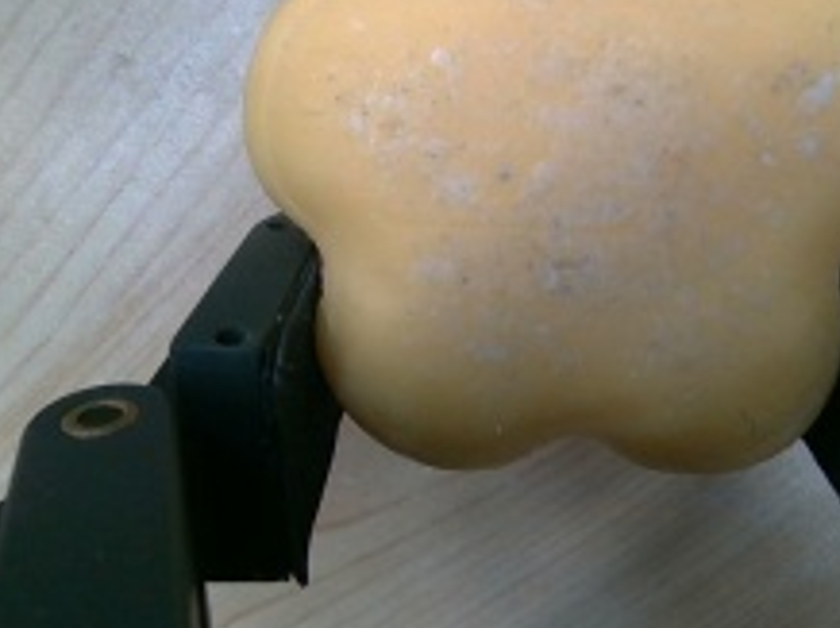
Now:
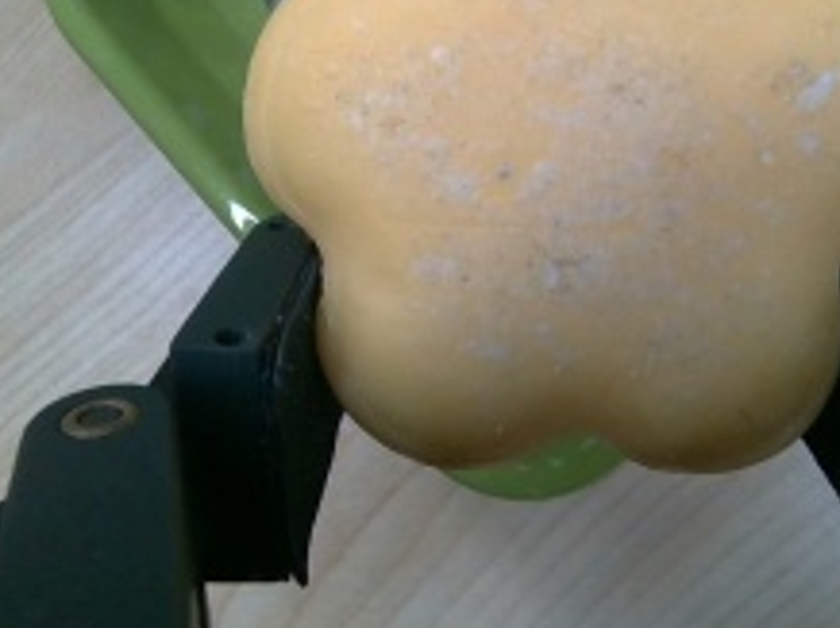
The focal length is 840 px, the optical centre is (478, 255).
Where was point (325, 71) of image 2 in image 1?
moved
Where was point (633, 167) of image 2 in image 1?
moved
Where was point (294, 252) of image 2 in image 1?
on the gripper
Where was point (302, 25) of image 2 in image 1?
moved
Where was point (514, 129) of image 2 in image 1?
moved
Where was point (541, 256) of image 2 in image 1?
moved
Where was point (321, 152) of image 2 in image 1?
moved
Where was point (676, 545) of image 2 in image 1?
out of view
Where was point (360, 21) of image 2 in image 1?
moved
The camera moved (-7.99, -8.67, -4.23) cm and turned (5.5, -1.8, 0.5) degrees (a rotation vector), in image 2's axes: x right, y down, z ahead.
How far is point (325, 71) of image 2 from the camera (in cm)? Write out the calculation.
Same point in image 1: it moved, so can't triangulate
Estimated depth: about 7.1 cm
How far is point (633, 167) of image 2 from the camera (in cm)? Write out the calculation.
Same point in image 1: it moved, so can't triangulate
Estimated depth: about 7.0 cm
